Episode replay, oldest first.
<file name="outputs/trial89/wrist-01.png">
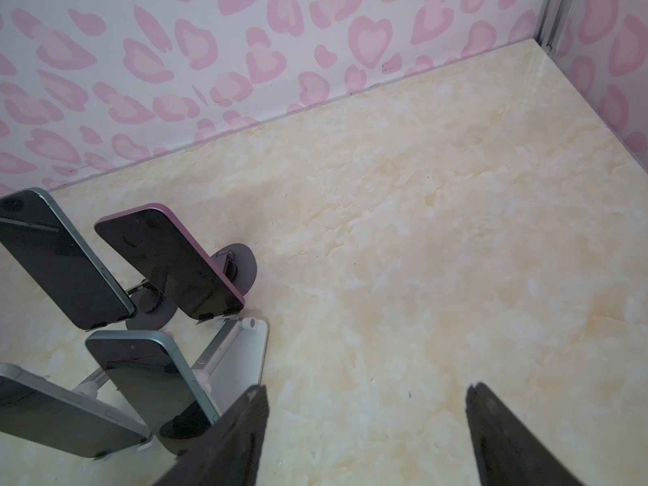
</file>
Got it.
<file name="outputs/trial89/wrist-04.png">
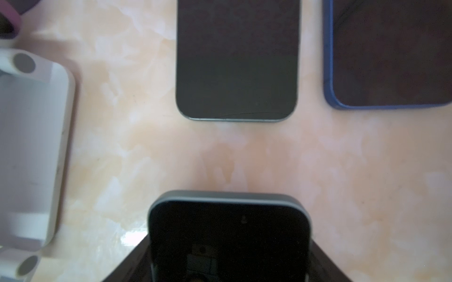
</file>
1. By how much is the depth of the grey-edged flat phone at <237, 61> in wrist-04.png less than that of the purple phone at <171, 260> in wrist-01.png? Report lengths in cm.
18.2
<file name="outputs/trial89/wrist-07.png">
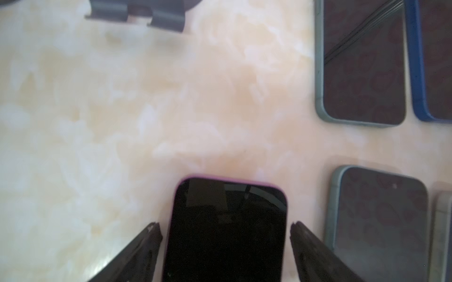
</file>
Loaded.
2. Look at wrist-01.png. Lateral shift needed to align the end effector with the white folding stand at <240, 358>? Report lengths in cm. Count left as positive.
13.8
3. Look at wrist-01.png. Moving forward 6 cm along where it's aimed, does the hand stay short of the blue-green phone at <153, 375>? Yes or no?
Yes
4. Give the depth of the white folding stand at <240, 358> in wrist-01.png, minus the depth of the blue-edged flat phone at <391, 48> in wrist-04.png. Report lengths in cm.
22.6
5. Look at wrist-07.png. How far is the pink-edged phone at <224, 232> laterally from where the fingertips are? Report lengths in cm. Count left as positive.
-0.1
